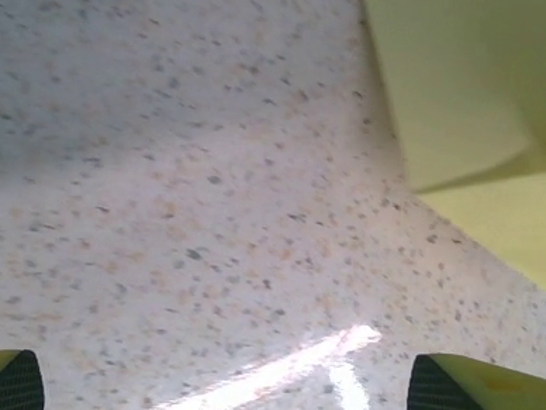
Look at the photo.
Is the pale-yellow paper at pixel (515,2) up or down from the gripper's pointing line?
up

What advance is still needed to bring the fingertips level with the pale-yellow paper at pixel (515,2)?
approx. 132 mm

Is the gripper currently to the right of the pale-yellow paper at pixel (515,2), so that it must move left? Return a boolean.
false

